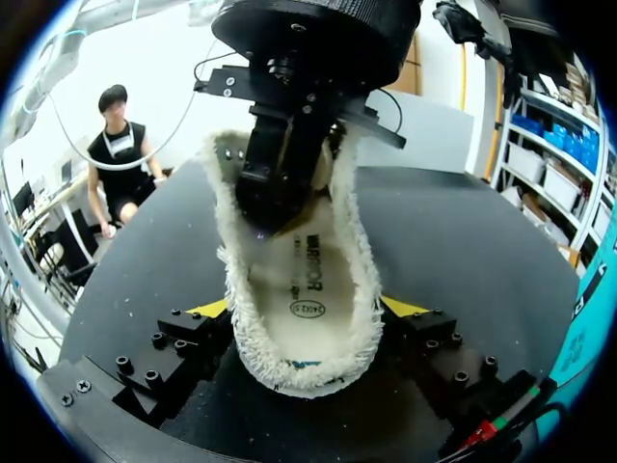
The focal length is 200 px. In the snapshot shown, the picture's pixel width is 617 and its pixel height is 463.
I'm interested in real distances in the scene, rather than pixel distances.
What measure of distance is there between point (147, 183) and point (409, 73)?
196.6cm

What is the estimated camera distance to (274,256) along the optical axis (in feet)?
0.42

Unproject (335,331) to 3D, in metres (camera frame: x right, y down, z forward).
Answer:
(0.012, 0.046, 0.083)

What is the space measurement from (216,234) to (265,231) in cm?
7.6

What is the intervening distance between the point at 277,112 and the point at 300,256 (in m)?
0.09

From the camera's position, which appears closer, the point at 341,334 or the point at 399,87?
the point at 341,334

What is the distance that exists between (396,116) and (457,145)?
168mm

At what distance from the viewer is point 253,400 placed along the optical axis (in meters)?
0.07

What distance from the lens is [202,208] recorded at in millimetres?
230

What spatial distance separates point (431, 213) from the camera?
21.4 cm

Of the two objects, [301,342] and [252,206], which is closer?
[301,342]

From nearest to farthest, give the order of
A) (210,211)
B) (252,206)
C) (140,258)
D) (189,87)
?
(252,206) → (140,258) → (210,211) → (189,87)

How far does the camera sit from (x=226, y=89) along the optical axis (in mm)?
89

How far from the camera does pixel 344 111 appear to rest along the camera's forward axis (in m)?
0.10

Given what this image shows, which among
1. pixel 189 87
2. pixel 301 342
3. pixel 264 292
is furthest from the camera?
pixel 189 87

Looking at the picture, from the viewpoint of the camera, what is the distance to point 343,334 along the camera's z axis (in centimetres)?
8.1

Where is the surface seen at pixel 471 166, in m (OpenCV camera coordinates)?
(1.646, -0.628, 1.503)

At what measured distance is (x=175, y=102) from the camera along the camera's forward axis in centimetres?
110.2

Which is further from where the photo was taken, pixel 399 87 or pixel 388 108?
pixel 399 87

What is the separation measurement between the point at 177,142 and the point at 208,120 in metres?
0.32

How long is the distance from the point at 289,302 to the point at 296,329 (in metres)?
0.02

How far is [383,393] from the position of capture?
7.5cm

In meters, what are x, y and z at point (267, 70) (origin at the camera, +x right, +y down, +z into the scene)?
(-0.022, -0.084, 0.083)
